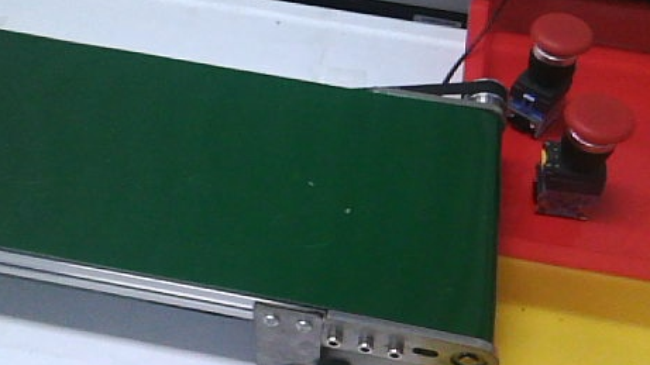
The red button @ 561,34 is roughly 37 mm across.
